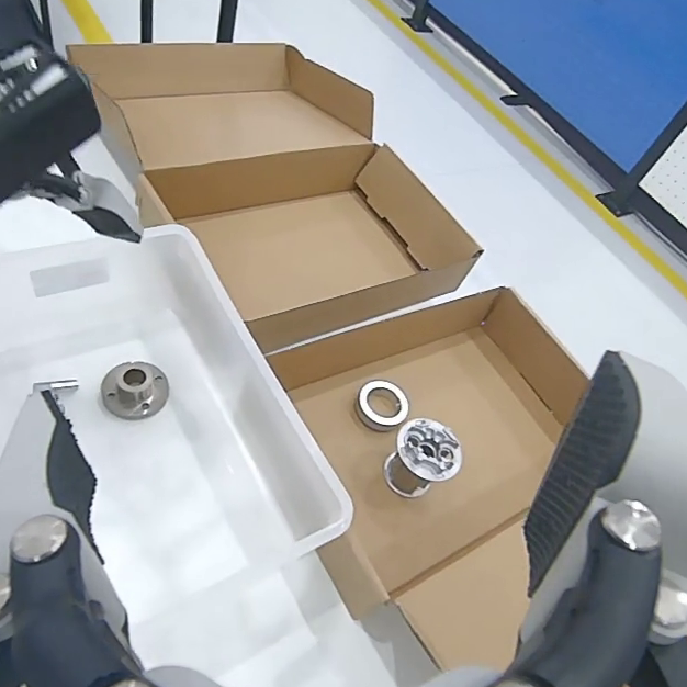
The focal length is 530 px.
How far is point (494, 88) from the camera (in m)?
2.126
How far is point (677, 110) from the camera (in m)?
1.630
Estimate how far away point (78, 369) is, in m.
0.440
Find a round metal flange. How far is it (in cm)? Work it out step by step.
Position in the image: (136, 386)
Edges: (101, 390), (168, 390)
Apparent size = 168 - 101 = 67 px
True size: about 5.2 cm
Depth = focal length * true size / apparent size = 530 * 5.2 / 67 = 41.1 cm
